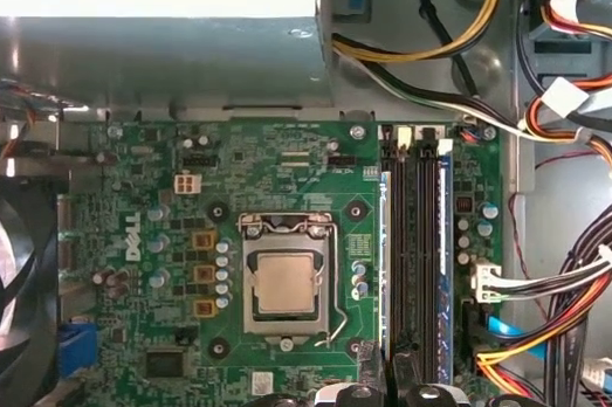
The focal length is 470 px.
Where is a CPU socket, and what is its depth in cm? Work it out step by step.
Pixel: (290, 257)
Edges: (287, 213), (287, 336)
Size in pixels = 336 - 213 = 123 px
True size ≈ 6.7 cm
Depth = focal length × true size / size in pixels = 470 × 6.7 / 123 = 25.6 cm
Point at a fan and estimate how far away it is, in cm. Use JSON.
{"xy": [20, 205], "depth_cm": 18.6}
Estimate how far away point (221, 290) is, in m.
0.246
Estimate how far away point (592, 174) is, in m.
0.275
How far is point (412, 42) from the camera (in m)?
0.269
